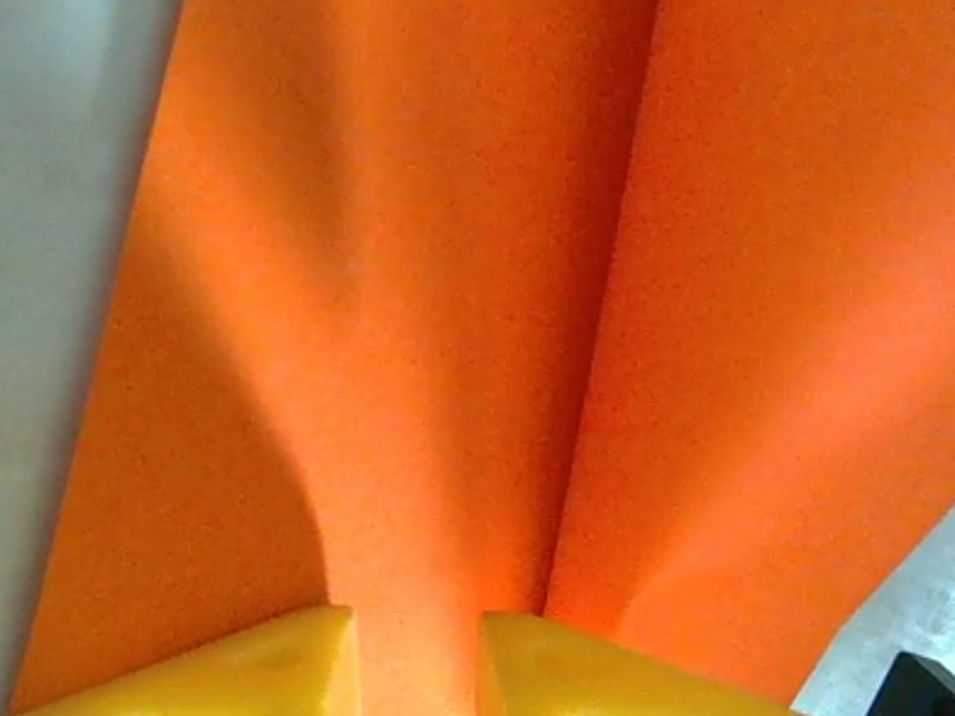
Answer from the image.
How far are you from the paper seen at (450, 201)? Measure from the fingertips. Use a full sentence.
The gap from the gripper tips to the paper seen at (450, 201) is around 1.8 inches.
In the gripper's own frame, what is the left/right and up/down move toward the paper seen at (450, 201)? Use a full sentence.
To line the gripper up with the paper seen at (450, 201) in its own frame, it should move 0.1 inches to the right and 1.7 inches up.
